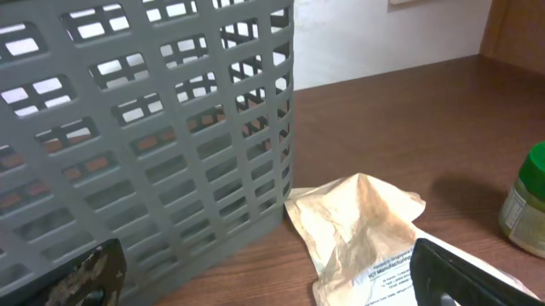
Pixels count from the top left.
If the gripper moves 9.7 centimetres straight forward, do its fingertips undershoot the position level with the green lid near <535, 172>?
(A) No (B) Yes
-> B
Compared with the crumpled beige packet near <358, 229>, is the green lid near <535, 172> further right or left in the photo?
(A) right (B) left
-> A
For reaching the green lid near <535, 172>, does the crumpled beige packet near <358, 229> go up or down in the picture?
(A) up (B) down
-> A
